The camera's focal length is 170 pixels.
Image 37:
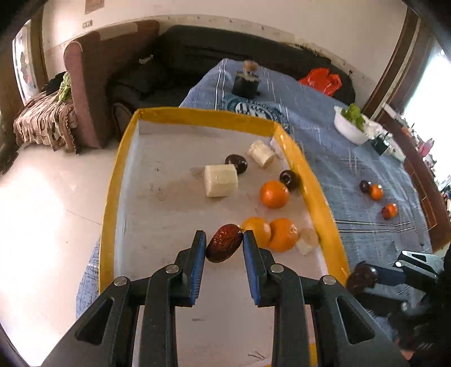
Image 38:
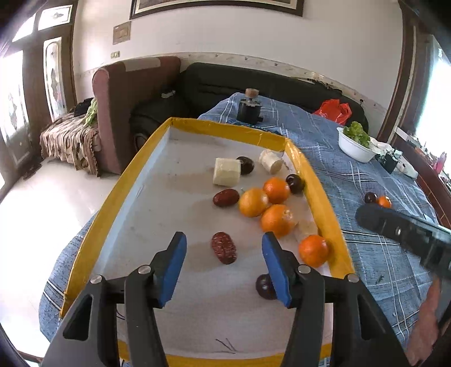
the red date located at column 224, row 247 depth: 15.0 centimeters
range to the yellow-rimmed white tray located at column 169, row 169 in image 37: 20.5 centimeters
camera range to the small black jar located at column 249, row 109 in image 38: 40.4 centimeters
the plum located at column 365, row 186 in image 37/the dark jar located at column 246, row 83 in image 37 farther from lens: the dark jar
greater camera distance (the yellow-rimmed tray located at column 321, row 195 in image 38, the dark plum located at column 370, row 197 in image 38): the dark plum
